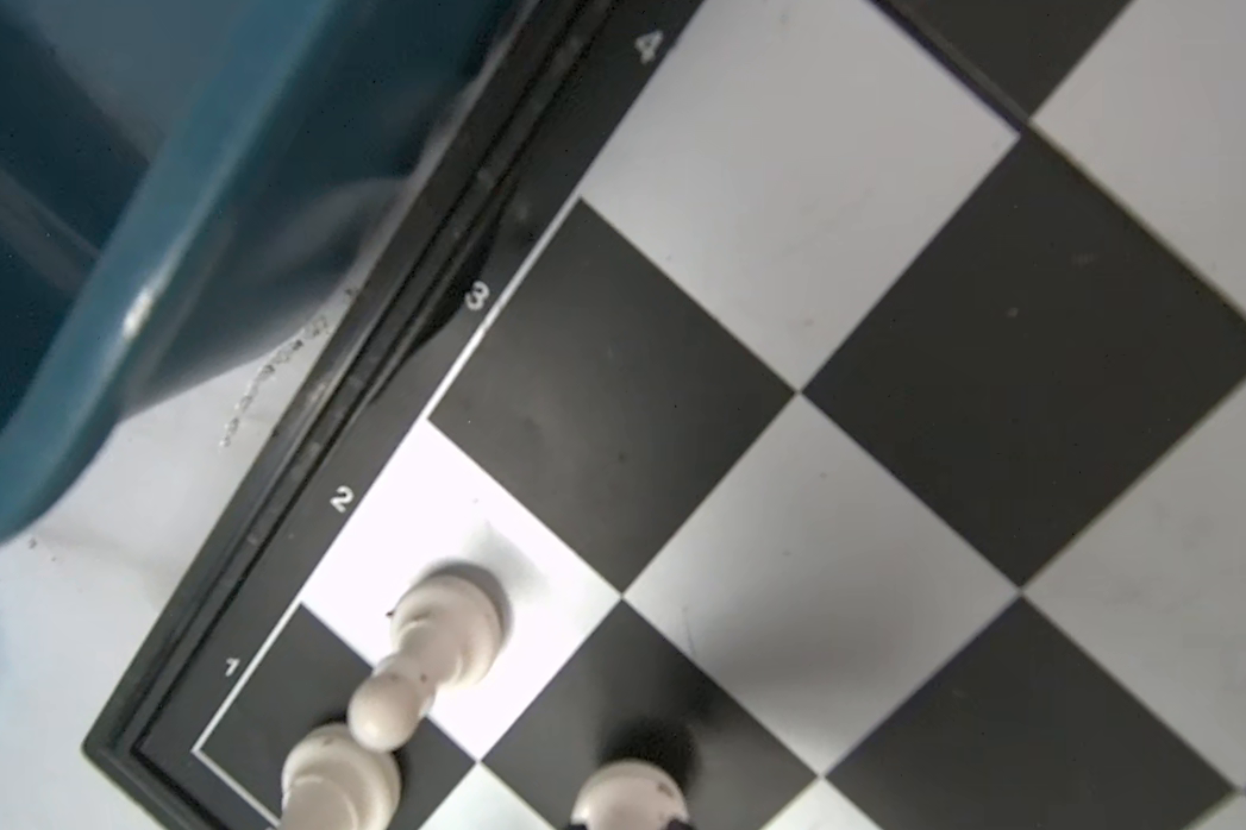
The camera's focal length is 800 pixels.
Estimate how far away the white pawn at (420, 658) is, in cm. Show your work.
True size ≈ 2.4 cm
Edge pixels: (352, 727), (486, 593)
Apparent size = √((486 − 352)² + (727 − 593)²) = 190 px
Distance from the camera = focal length × true size / apparent size = 800 × 2.4 / 190 = 10.1 cm
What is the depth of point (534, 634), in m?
0.11
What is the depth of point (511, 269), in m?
0.10
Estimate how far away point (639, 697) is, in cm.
11.2
